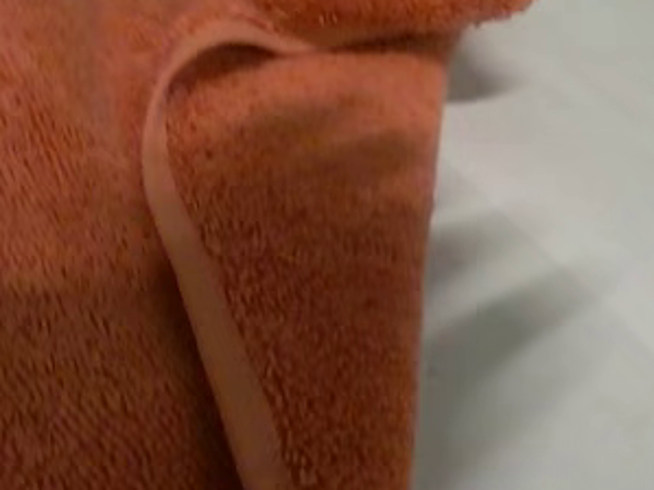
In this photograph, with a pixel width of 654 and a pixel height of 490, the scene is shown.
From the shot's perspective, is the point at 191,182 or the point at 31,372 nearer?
the point at 31,372

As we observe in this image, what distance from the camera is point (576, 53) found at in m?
0.40

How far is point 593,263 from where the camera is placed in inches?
10.03

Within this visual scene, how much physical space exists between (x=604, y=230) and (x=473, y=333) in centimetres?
9.1

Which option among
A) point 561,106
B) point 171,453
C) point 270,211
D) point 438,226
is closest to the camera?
point 171,453

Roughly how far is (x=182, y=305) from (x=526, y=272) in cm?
11.0

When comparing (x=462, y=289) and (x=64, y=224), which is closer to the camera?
(x=64, y=224)

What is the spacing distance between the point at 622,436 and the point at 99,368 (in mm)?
123

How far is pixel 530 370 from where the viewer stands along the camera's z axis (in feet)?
0.67

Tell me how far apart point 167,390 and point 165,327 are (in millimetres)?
14

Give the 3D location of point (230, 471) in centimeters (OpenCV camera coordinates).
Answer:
(-1.6, 3.8, 14.1)

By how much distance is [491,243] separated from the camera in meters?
0.24

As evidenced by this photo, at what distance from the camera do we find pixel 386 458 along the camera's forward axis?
0.466ft

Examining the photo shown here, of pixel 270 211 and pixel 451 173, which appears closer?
pixel 270 211

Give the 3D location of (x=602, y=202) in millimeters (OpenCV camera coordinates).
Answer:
(92, -14, 289)

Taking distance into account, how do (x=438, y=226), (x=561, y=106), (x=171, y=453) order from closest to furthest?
(x=171, y=453) → (x=438, y=226) → (x=561, y=106)

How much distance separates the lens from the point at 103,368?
146 mm

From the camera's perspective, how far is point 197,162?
182 mm

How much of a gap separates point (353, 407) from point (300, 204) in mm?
50

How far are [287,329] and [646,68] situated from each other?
1.090ft

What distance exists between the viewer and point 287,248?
0.17 metres

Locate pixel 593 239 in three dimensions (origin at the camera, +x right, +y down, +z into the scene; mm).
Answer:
(83, -2, 267)

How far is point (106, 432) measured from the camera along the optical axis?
5.43 inches
